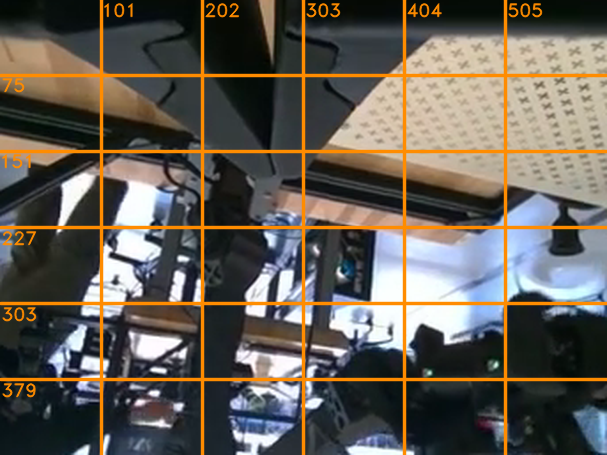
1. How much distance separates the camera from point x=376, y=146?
Close to 43.0 centimeters.
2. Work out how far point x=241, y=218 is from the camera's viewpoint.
It's roughly 72.7 centimeters from the lens.
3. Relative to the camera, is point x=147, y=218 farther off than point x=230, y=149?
yes
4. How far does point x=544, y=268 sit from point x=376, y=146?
Around 348.1 centimeters, point to point.
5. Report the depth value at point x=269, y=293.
Estimated at 327.7 centimeters.
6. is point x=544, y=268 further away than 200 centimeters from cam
yes
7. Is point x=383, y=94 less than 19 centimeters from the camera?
no
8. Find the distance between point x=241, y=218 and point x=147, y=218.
approx 276.9 centimeters
